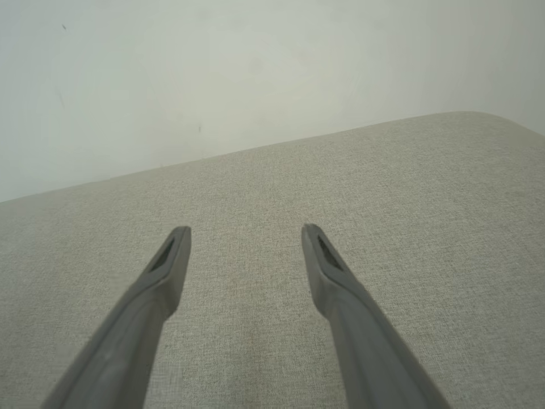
> Not the pixel distance, the real one: how far is the surface at (x=339, y=320) from the surface at (x=422, y=134)? Tell me briefly.
Estimated: 40 centimetres.
> the surface at (x=422, y=134) vs the surface at (x=146, y=105), which is further away
Tell me briefly.
Probably the surface at (x=146, y=105).
> Which one is closer to the lens, the surface at (x=471, y=263) or the surface at (x=244, y=55), in this image? Tell me briefly.
The surface at (x=471, y=263) is the nearer one.
> I need to know: is the surface at (x=339, y=320) nearer the camera than the surface at (x=134, y=147) is? Write 1 for yes and 0 for no.
1
> depth from camera for the surface at (x=91, y=216)
Tell me briefly.
Around 36 centimetres.
> How distant is the surface at (x=134, y=147) from the surface at (x=244, y=55)? Tell me briefly.
Estimated: 33 centimetres.
